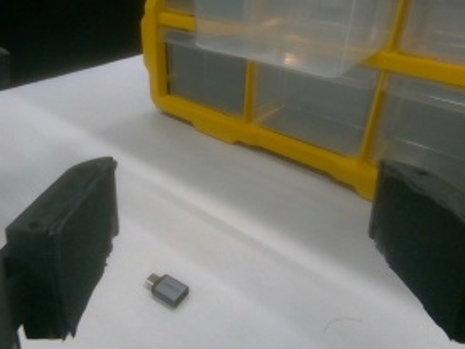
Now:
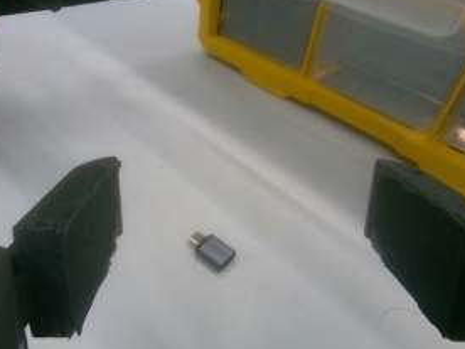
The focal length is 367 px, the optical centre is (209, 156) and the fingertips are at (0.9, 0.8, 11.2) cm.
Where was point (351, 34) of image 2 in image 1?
[284, 81]
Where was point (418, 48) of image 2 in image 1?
[334, 86]
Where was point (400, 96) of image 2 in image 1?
[329, 129]
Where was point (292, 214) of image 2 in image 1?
[242, 247]
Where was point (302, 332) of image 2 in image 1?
out of view
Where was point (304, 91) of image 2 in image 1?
[248, 135]
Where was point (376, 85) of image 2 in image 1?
[308, 121]
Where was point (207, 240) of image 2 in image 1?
[161, 280]
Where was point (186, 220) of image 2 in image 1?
[142, 264]
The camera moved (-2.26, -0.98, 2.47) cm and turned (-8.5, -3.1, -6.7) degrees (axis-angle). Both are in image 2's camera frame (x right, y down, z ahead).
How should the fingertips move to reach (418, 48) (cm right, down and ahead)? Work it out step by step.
In image 1: (334, 86)
Lens distortion: small
Corrected for the turn = (334, 86) rotated by (8.5, 3.1, 6.7) degrees = (373, 43)
Parallax in x = 373 - 418 = -45 px
Pixels from centre = 373 - 209 = 164 px
Depth = (focal length × move right - pixels from centre × move ahead) / parallax = (367 × (-2.26) - 164 × 2.47) / (-45) = (-829.42 - 405.08) / (-45) = -1234.5 / (-45) = 27.4 cm
Right of the camera ≈ 15.9 cm
Down from the camera ≈ -8.1 cm
From the fingertips = (right, down, depth) - fingertips = (15.9, -8.1, 27.4) - (0.9, 0.8, 11.2) = (15.0, -8.9, 16.2) cm
Between the fingers? no
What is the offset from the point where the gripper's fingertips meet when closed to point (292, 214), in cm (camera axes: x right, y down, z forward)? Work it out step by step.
In image 1: (242, 247)
Lens distortion: small
Corrected for the turn = (242, 247) rotated by (8.5, 3.1, 6.7) degrees = (253, 196)
Parallax in x = 253 - 292 = -39 px
Pixels from centre = 253 - 209 = 44 px
Depth = (focal length × move right - pixels from centre × move ahead) / parallax = (367 × (-2.26) - 44 × 2.47) / (-39) = (-829.42 - 108.68) / (-39) = -938.1 / (-39) = 24.1 cm
Right of the camera = (x - centre x) × depth / focal length = (292 - 209) × 24.1 / 367 = 5.5 cm
Down from the camera = (y - centre y) × depth / focal length = (214 - 156) × 24.1 / 367 = 3.8 cm
From the fingertips = (right, down, depth) - fingertips = (5.5, 3.8, 24.1) - (0.9, 0.8, 11.2) = (4.6, 3.0, 12.9) cm
Between the fingers? no
